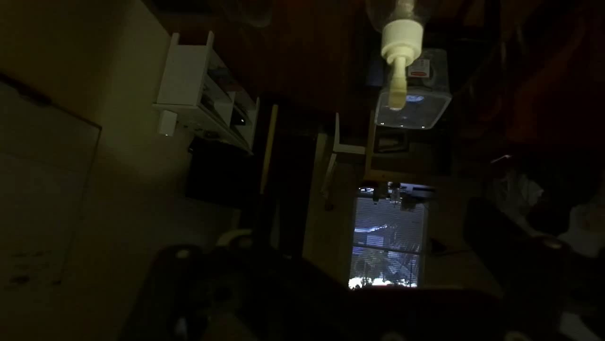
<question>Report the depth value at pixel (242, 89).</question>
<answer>3154 millimetres</answer>
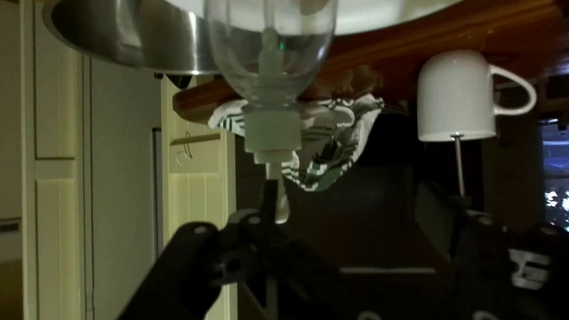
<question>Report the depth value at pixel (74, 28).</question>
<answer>373 millimetres</answer>
